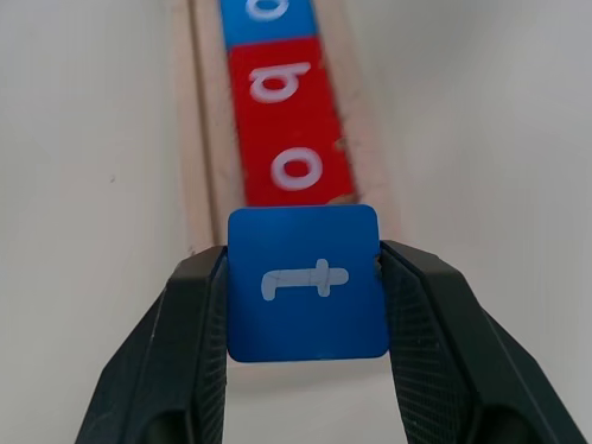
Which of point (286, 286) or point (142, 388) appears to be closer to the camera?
point (142, 388)

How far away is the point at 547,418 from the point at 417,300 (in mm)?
24

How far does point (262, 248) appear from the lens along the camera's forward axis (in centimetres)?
9.6

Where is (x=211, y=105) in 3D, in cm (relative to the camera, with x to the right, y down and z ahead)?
(-3.0, -4.1, 16.3)

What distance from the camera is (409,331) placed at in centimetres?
7.9

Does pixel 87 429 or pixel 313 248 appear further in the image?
pixel 313 248

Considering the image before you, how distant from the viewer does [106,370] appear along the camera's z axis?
0.064 meters

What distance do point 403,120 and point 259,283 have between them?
0.090 m

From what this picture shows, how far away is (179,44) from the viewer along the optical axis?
17.4cm

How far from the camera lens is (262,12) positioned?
0.569 ft

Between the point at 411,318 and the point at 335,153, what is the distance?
0.081 m

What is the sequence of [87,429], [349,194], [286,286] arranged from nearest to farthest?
1. [87,429]
2. [286,286]
3. [349,194]

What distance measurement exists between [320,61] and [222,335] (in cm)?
11.4

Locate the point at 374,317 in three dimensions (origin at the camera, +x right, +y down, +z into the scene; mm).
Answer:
(15, 19, 92)

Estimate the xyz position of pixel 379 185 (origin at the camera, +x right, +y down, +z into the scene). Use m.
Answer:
(0.026, -0.011, 0.147)

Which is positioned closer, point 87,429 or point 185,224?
point 87,429

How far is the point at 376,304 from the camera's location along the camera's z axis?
0.094 meters

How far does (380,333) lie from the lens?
0.300 feet

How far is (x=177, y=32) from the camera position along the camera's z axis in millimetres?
176

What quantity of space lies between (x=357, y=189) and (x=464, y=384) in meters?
0.091

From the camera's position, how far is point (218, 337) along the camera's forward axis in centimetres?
7.7

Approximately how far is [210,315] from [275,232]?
30 millimetres

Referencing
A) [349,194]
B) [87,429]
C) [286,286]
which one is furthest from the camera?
[349,194]
